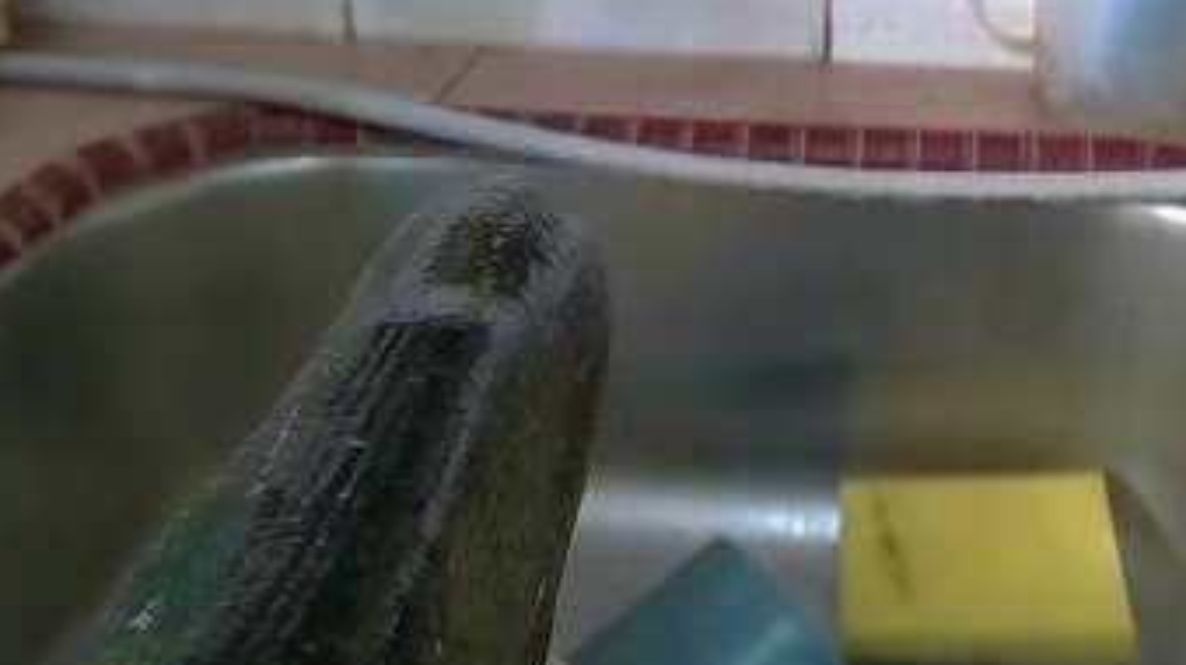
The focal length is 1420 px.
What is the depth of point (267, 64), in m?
0.523
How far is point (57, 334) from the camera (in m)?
0.423
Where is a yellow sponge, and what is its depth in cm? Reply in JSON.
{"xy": [970, 575], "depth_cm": 46.3}
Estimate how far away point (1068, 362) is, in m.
0.475
